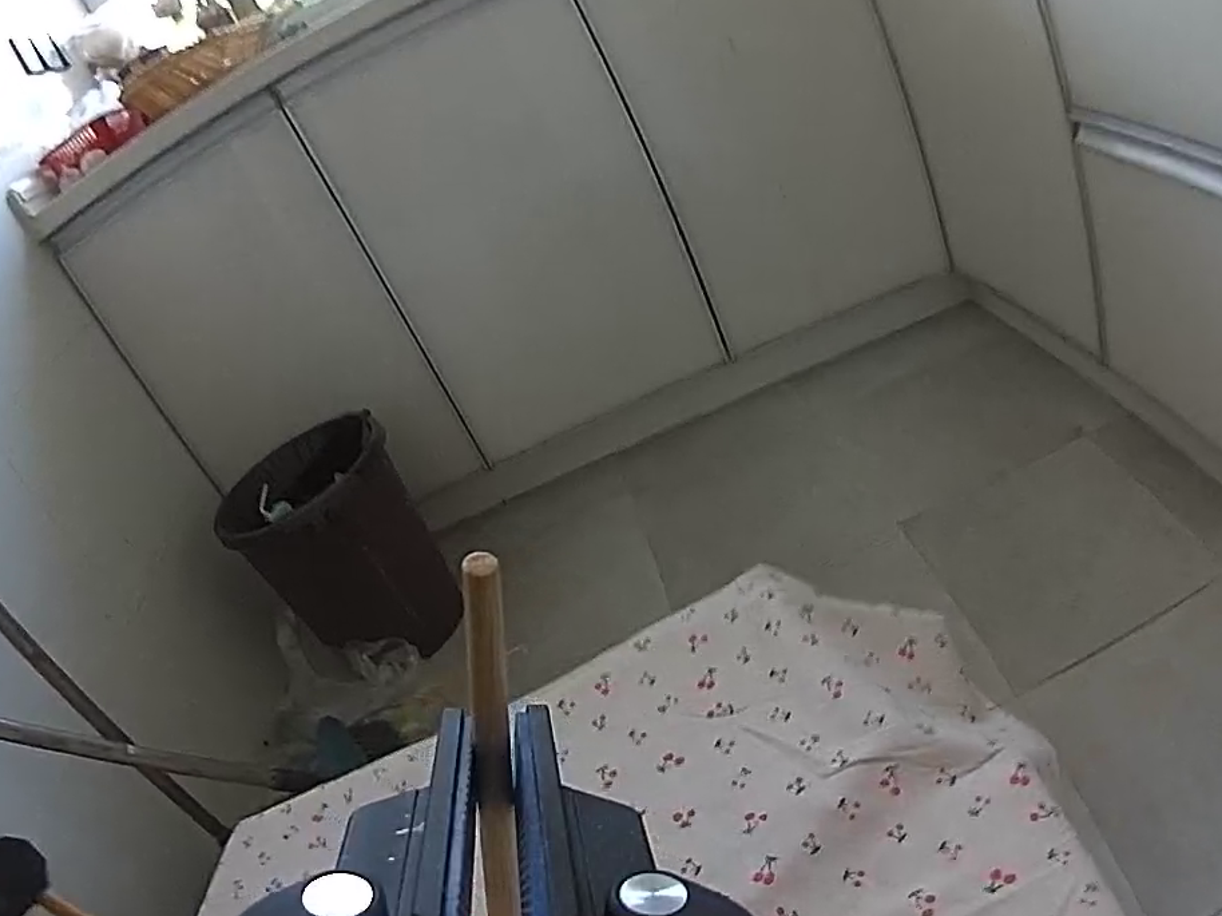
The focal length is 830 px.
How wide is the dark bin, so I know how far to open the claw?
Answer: roughly 21.5cm
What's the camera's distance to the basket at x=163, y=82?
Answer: roughly 100.9cm
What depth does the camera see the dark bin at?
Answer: roughly 102.3cm
